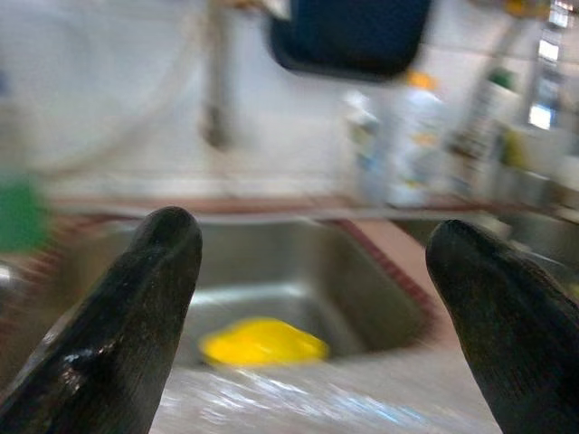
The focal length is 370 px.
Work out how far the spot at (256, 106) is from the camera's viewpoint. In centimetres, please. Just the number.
60
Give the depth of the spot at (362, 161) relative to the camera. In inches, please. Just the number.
23
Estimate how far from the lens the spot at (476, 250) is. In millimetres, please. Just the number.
82
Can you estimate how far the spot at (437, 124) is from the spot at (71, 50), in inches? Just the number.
23
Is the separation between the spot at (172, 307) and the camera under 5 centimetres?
nope
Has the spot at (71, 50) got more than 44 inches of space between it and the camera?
nope
